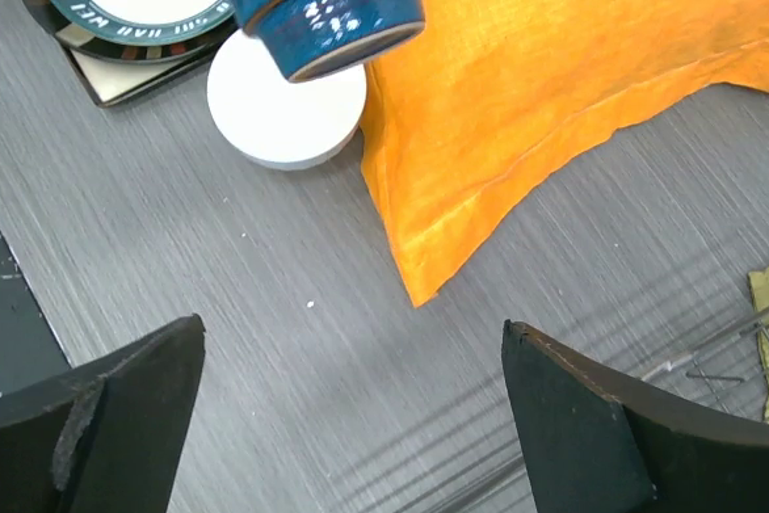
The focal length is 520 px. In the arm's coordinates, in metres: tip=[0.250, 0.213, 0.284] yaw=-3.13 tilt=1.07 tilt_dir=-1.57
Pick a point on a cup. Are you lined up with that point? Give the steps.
Cup: pixel (324, 13)
Going straight down, the gripper lands at: (349, 357)
Gap right in the picture ≈ -0.008 m
Gap up in the picture ≈ 0.087 m
Picture right, in the arm's axes = (cos(yaw), sin(yaw)) = (cos(-3.13), sin(-3.13)) = (-1.000, -0.012)
Picture up, in the arm's axes = (-sin(yaw), cos(yaw)) = (0.012, -1.000)
Move = gap right · picture right + gap up · picture up = -0.008 · (-1.000, -0.012) + 0.087 · (0.012, -1.000) = (0.009, -0.087) m
Goal = tip + move = (0.250, 0.213) + (0.009, -0.087) = (0.259, 0.126) m
Length of the move = √(0.009² + (-0.087)²) = 0.087 m
Lined up (within 0.02 m)? 0.087 ≥ 0.02, so no
